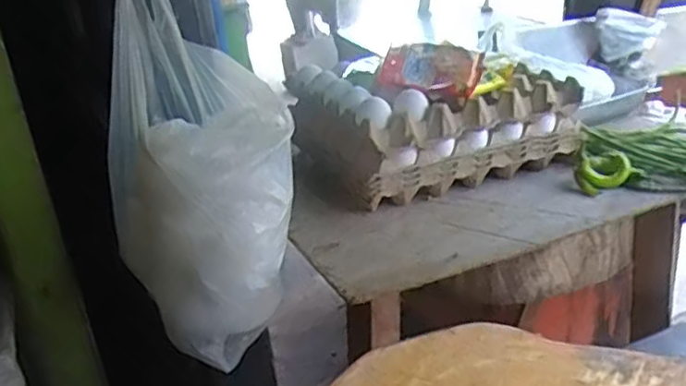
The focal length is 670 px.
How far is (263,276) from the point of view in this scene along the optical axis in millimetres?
685

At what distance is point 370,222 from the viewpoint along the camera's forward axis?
765 mm

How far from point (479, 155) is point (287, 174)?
244 mm

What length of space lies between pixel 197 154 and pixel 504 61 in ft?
1.471

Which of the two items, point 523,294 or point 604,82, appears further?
point 604,82

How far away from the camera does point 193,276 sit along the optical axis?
0.691m

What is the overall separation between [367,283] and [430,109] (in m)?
0.238

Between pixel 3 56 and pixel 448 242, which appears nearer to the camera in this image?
pixel 448 242

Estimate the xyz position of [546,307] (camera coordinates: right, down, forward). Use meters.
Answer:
(0.460, 0.258, 1.513)

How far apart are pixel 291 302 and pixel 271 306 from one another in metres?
1.275

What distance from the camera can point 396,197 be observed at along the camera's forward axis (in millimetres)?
770

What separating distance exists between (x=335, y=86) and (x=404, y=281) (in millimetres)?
283

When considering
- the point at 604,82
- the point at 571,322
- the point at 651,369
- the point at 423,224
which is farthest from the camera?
the point at 571,322

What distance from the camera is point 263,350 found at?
1055 millimetres

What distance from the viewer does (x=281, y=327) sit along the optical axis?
6.458 ft

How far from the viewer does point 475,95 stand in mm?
790

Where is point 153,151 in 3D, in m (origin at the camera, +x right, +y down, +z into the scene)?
(-0.185, -0.040, 0.657)

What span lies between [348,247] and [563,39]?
2.489 ft

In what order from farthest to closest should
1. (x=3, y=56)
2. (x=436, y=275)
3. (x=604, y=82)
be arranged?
(x=604, y=82) → (x=3, y=56) → (x=436, y=275)

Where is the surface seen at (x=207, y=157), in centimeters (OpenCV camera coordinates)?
(-13.0, -3.4, 64.4)

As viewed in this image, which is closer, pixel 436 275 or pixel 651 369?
pixel 651 369

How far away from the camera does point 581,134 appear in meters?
0.858

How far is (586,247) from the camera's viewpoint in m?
0.790
